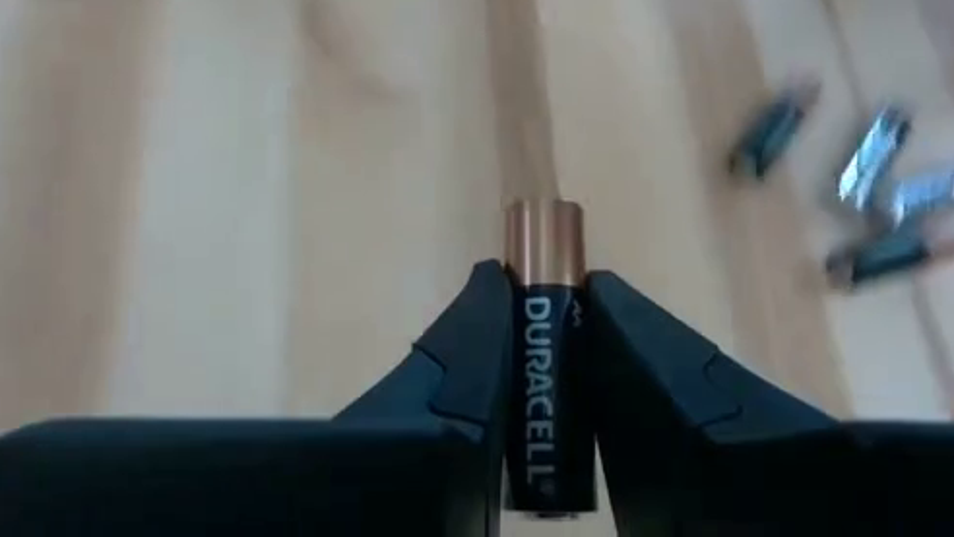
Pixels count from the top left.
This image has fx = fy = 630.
width of the copper-topped battery at pixel x=543, y=220 in scene	12 millimeters
estimated depth of the copper-topped battery at pixel x=543, y=220	97 millimeters
